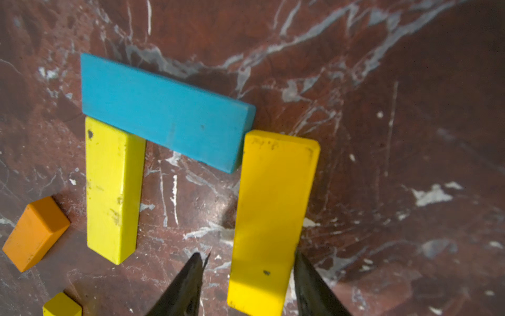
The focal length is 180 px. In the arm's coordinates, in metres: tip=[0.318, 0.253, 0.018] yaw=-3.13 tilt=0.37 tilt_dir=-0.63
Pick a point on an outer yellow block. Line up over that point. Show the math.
Outer yellow block: pixel (279, 161)
Spot straight below the gripper: (247, 260)
Error right in the image ≈ 0.015 m
Error up in the image ≈ 0.054 m
Image right, in the arm's axes = (cos(yaw), sin(yaw)) = (cos(-3.13), sin(-3.13)) = (-1.000, -0.012)
Image up, in the arm's axes = (-sin(yaw), cos(yaw)) = (0.012, -1.000)
Move = error right × image right + error up × image up = 0.015 × (-1.000, -0.012) + 0.054 × (0.012, -1.000) = (-0.014, -0.054) m
Goal = tip + move = (0.318, 0.253) + (-0.014, -0.054) = (0.304, 0.199) m
Distance to move = √((-0.014)² + (-0.054)²) = 0.056 m
Already lined up (within 0.02 m)? 0.056 ≥ 0.02, so no
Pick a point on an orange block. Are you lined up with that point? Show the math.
Orange block: pixel (43, 223)
Spot straight below the gripper: (247, 260)
Error right in the image ≈ -0.164 m
Error up in the image ≈ -0.006 m, ignoring height (the point only appears above the landing spot because of the viewpoint)
Image right, in the arm's axes = (cos(yaw), sin(yaw)) = (cos(-3.13), sin(-3.13)) = (-1.000, -0.012)
Image up, in the arm's axes = (-sin(yaw), cos(yaw)) = (0.012, -1.000)
Move = error right × image right + error up × image up = -0.164 × (-1.000, -0.012) + (-0.006) × (0.012, -1.000) = (0.164, 0.008) m
Goal = tip + move = (0.318, 0.253) + (0.164, 0.008) = (0.482, 0.261) m
Distance to move = √(0.164² + 0.008²) = 0.164 m
Lined up (within 0.02 m)? 0.164 ≥ 0.02, so no
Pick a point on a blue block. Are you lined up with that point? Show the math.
Blue block: pixel (197, 122)
Spot straight below the gripper: (247, 260)
Error right in the image ≈ -0.021 m
Error up in the image ≈ 0.068 m
Image right, in the arm's axes = (cos(yaw), sin(yaw)) = (cos(-3.13), sin(-3.13)) = (-1.000, -0.012)
Image up, in the arm's axes = (-sin(yaw), cos(yaw)) = (0.012, -1.000)
Move = error right × image right + error up × image up = -0.021 × (-1.000, -0.012) + 0.068 × (0.012, -1.000) = (0.022, -0.068) m
Goal = tip + move = (0.318, 0.253) + (0.022, -0.068) = (0.340, 0.185) m
Distance to move = √(0.022² + (-0.068)²) = 0.071 m
Lined up (within 0.02 m)? 0.071 ≥ 0.02, so no
